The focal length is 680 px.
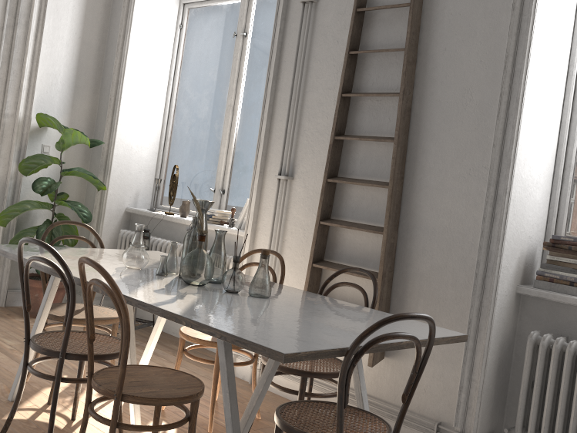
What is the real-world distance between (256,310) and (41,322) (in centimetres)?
131

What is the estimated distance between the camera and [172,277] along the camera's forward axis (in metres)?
3.27

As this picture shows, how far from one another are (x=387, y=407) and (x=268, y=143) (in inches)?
73.2

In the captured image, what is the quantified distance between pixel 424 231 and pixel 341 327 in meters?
1.26

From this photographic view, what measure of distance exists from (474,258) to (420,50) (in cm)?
120

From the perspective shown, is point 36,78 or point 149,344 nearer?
point 149,344

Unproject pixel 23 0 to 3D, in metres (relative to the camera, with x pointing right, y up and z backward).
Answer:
(-2.18, 1.78, -5.56)

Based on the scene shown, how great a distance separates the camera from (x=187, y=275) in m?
3.08

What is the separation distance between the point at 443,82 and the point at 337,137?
701mm

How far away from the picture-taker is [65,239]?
5760mm

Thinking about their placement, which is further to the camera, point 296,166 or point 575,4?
point 296,166

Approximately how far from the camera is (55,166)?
5907mm

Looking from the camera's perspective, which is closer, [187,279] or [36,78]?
[187,279]

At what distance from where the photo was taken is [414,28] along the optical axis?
376cm

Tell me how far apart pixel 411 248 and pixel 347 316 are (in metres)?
0.99

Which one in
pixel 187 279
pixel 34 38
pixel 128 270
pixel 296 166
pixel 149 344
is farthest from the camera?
pixel 34 38

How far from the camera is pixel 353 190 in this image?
404 cm

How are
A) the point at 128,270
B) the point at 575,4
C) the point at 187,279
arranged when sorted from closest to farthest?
1. the point at 187,279
2. the point at 128,270
3. the point at 575,4

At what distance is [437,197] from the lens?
3.65 meters

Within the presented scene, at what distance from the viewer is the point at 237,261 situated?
3.07 metres

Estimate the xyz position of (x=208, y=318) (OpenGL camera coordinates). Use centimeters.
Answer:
(-28, -36, -241)

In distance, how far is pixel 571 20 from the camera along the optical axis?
364 cm

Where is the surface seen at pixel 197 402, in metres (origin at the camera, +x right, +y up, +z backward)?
(-0.35, -0.72, -2.68)
